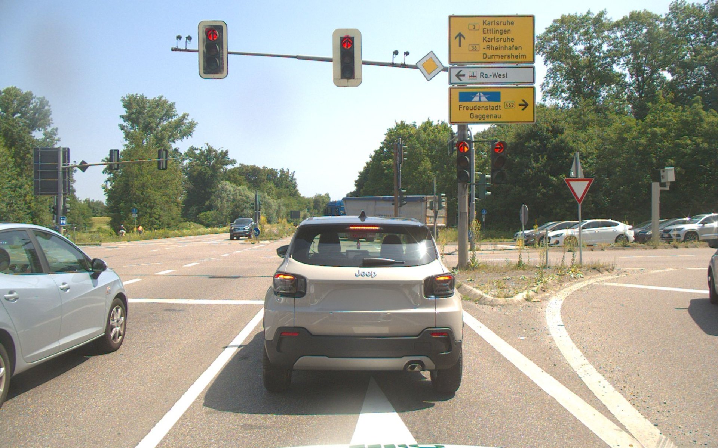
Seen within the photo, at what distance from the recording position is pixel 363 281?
4.91 metres

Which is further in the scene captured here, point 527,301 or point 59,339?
point 527,301

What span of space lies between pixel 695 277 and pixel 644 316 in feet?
24.3

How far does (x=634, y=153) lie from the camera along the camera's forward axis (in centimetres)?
5053

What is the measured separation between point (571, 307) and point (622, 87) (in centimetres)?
7048

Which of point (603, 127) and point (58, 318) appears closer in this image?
point (58, 318)

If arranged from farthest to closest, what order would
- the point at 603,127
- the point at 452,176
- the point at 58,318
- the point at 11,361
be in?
the point at 452,176
the point at 603,127
the point at 58,318
the point at 11,361

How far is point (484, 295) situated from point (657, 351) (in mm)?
4603

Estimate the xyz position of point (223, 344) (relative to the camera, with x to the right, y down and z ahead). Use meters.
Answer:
(-1.71, 1.44, 7.32)

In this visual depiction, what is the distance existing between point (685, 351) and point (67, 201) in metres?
41.6

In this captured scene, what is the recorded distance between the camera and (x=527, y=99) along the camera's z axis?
16.8 metres

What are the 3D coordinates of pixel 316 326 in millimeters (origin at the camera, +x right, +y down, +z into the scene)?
(-390, 820, 4893)

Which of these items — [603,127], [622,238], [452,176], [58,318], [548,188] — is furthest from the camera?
[452,176]

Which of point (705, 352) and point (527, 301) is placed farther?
point (527, 301)

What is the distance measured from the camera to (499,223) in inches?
2281

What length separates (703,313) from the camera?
10.3 metres

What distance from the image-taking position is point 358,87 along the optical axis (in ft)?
54.9

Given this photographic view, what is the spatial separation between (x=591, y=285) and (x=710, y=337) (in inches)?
232

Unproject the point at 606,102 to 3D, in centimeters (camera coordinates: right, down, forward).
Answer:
(2386, -1112, 5954)

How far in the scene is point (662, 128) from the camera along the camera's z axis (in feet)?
160

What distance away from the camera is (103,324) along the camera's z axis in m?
6.43

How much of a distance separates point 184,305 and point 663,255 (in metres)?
19.3

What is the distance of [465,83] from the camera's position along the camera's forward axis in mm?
16771
